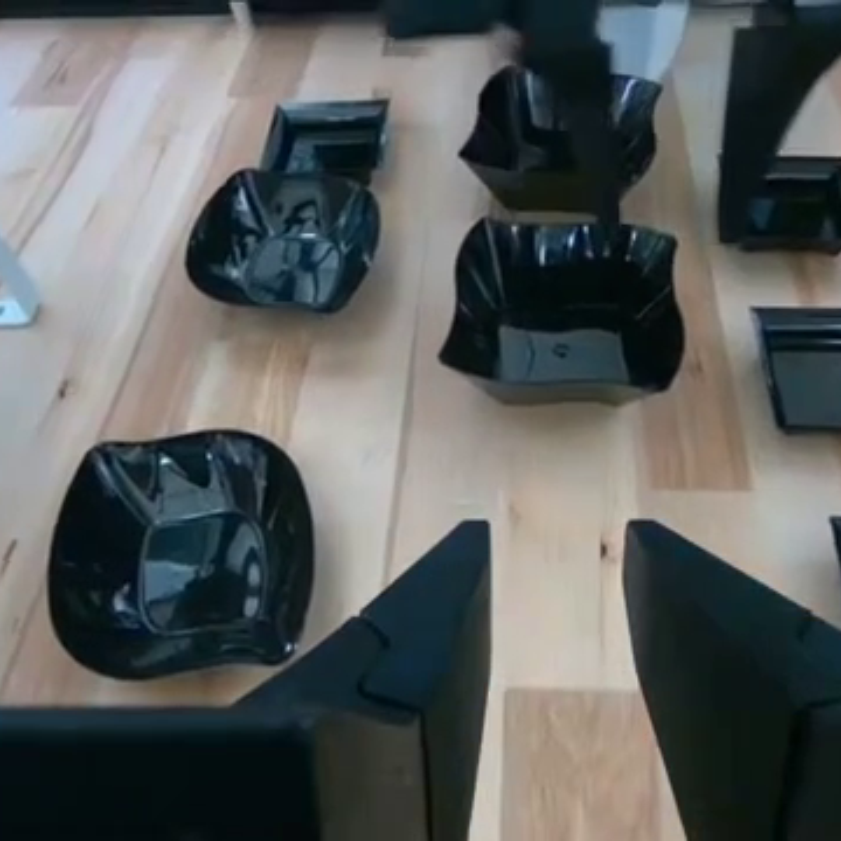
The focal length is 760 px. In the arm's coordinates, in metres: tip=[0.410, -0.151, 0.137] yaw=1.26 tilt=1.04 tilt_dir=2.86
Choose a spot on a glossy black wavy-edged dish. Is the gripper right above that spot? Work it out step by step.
Glossy black wavy-edged dish: at (178, 571)
Going straight down, the gripper lands at: (559, 807)
Error right in the image ~ -0.124 m
Error up in the image ~ 0.070 m
Image right, in the arm's axes = (cos(yaw), sin(yaw)) = (cos(1.26), sin(1.26)) = (0.306, 0.952)
Image up, in the arm's axes = (-sin(yaw), cos(yaw)) = (-0.952, 0.306)
Move = error right * image right + error up * image up = -0.124 * (0.306, 0.952) + 0.070 * (-0.952, 0.306) = (-0.105, -0.097) m
Target = tip + move = (0.410, -0.151) + (-0.105, -0.097) = (0.305, -0.248) m
Distance to move = sqrt((-0.105)**2 + (-0.097)**2) = 0.143 m
Lined up (within 0.02 m)? 0.143 >= 0.02, so no
